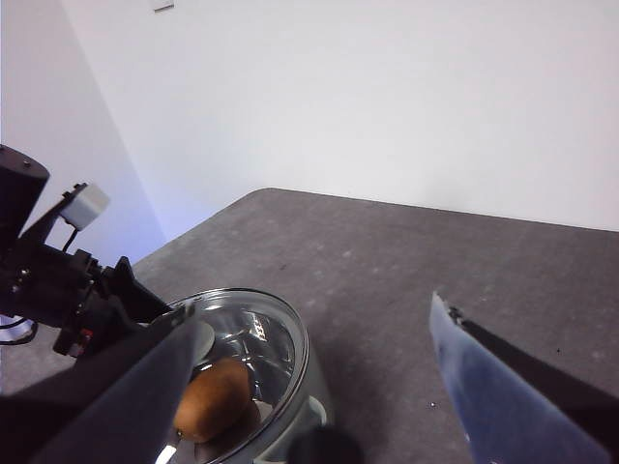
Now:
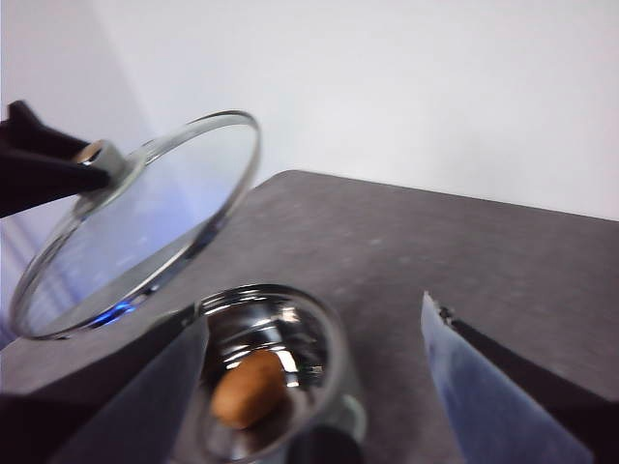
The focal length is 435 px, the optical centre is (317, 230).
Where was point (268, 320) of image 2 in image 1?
[234, 332]
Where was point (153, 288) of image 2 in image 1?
moved
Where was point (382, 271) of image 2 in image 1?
[353, 281]
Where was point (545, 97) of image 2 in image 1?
[505, 108]
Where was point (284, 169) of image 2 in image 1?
[260, 187]
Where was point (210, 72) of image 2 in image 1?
[184, 93]
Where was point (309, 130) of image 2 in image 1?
[282, 149]
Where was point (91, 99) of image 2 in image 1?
[65, 122]
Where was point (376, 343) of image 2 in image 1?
[346, 352]
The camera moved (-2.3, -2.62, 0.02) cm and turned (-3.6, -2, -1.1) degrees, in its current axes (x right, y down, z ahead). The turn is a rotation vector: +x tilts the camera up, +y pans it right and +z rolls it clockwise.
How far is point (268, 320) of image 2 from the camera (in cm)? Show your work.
Match in image 1: (234, 332)
Lens distortion: small
Corrected for the turn = (234, 332) rotated by (3.6, 2, 1.1) degrees = (249, 302)
Parallax in x = 249 - 268 = -19 px
Pixels from centre = 249 - 317 = -68 px
Depth = (focal length * move right - pixels from centre * move ahead) / parallax = (435 * (-2.3) - (-68) * 0.02) / (-19) = (-1000.5 - (-1.36)) / (-19) = -999.14 / (-19) = 52.6 cm
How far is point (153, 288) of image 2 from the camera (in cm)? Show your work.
Match in image 1: it moved, so can't triangulate
Depth by eye: about 25.4 cm
